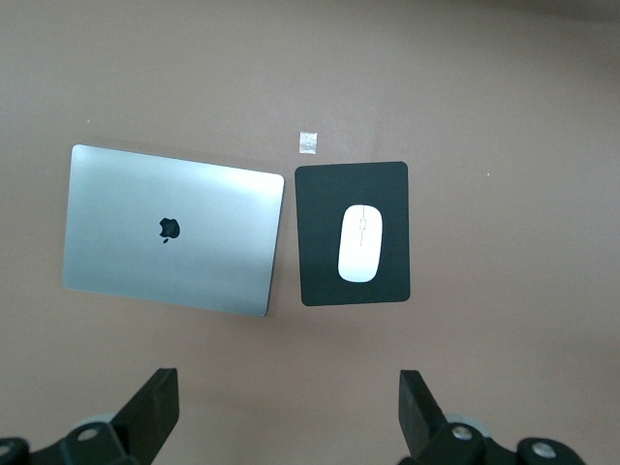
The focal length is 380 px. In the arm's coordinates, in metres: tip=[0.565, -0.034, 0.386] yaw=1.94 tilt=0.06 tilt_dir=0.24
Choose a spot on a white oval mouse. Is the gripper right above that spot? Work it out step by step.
White oval mouse: at (362, 222)
Spot straight below the gripper: (308, 240)
Offset right in the picture ≈ 0.081 m
Offset up in the picture ≈ 0.026 m
Picture right, in the arm's axes = (cos(yaw), sin(yaw)) = (cos(1.94), sin(1.94)) = (-0.361, 0.933)
Picture up, in the arm's axes = (-sin(yaw), cos(yaw)) = (-0.933, -0.361)
Move = offset right · picture right + offset up · picture up = 0.081 · (-0.361, 0.933) + 0.026 · (-0.933, -0.361) = (-0.053, 0.066) m
Target = tip + move = (0.565, -0.034) + (-0.053, 0.066) = (0.512, 0.032) m
Distance to move = √((-0.053)² + 0.066²) = 0.085 m
Lined up (within 0.02 m)? 0.085 ≥ 0.02, so no
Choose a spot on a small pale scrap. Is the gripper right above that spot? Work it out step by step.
Small pale scrap: at (306, 138)
Spot straight below the gripper: (308, 240)
Offset right in the picture ≈ 0.001 m
Offset up in the picture ≈ 0.149 m
Picture right, in the arm's axes = (cos(yaw), sin(yaw)) = (cos(1.94), sin(1.94)) = (-0.361, 0.933)
Picture up, in the arm's axes = (-sin(yaw), cos(yaw)) = (-0.933, -0.361)
Move = offset right · picture right + offset up · picture up = 0.001 · (-0.361, 0.933) + 0.149 · (-0.933, -0.361) = (-0.139, -0.053) m
Target = tip + move = (0.565, -0.034) + (-0.139, -0.053) = (0.426, -0.087) m
Distance to move = √((-0.139)² + (-0.053)²) = 0.149 m
Lined up (within 0.02 m)? 0.149 ≥ 0.02, so no
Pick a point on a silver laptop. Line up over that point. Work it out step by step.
Silver laptop: at (165, 230)
Spot straight below the gripper: (308, 240)
Offset right in the picture ≈ -0.206 m
Offset up in the picture ≈ 0.022 m
Picture right, in the arm's axes = (cos(yaw), sin(yaw)) = (cos(1.94), sin(1.94)) = (-0.361, 0.933)
Picture up, in the arm's axes = (-sin(yaw), cos(yaw)) = (-0.933, -0.361)
Move = offset right · picture right + offset up · picture up = -0.206 · (-0.361, 0.933) + 0.022 · (-0.933, -0.361) = (0.054, -0.200) m
Target = tip + move = (0.565, -0.034) + (0.054, -0.200) = (0.619, -0.234) m
Distance to move = √(0.054² + (-0.200)²) = 0.207 m
Lined up to begin with (within 0.02 m)? 0.207 ≥ 0.02, so no
